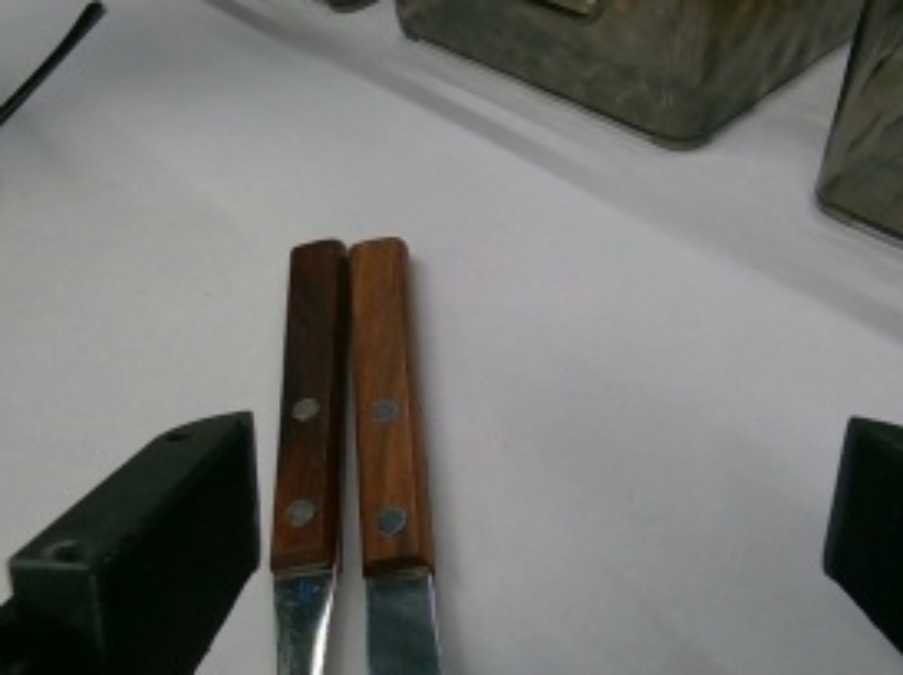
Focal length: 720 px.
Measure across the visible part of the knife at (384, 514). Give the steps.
Physical size ≈ 1.3 cm
Edge pixels: (361, 515), (427, 513)
Size in the image = √((427 - 361)² + (515 - 513)²) = 66 px
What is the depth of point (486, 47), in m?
0.257
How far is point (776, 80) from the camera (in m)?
0.226
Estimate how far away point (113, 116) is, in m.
0.284
